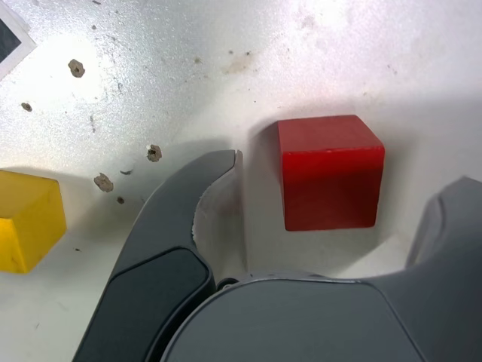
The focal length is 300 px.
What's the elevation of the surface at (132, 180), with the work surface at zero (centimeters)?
approx. 0.0 cm
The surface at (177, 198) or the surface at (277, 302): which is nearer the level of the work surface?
the surface at (177, 198)
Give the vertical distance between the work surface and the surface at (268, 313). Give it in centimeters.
approx. 11.0 cm
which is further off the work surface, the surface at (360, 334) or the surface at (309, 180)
the surface at (360, 334)
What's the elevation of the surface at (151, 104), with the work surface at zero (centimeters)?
approx. 0.0 cm
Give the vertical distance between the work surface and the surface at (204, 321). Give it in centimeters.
approx. 11.1 cm
